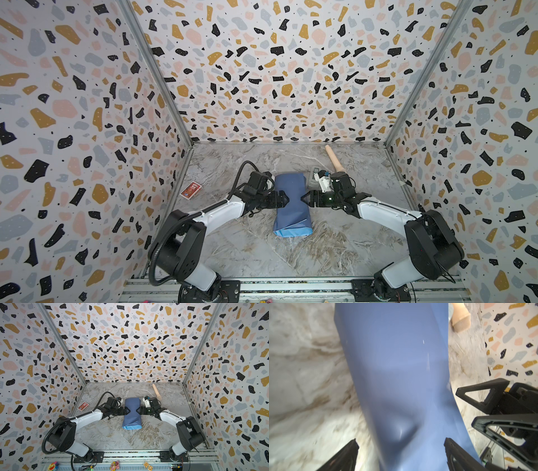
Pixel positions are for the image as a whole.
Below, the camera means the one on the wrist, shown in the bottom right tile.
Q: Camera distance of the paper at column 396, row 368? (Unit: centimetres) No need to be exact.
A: 10 cm
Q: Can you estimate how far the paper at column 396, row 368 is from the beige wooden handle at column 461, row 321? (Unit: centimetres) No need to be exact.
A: 31 cm
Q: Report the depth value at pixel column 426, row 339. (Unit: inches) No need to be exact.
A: 5 in
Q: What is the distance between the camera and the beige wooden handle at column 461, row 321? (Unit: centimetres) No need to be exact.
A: 28 cm
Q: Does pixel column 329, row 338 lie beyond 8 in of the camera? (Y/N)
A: N
